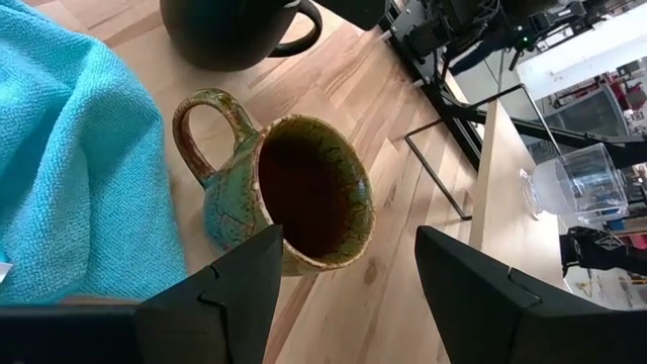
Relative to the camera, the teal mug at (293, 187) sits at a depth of 0.271 meters.
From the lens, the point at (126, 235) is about 0.208 meters away.
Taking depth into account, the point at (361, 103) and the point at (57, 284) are 0.404 meters apart.
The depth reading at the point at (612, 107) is 3.315 meters.
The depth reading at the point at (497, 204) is 0.320 meters.
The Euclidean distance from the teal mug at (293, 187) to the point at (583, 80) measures 5.224 meters.
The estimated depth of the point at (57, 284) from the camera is 0.169 meters.
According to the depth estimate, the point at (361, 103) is 0.480 meters from the camera.
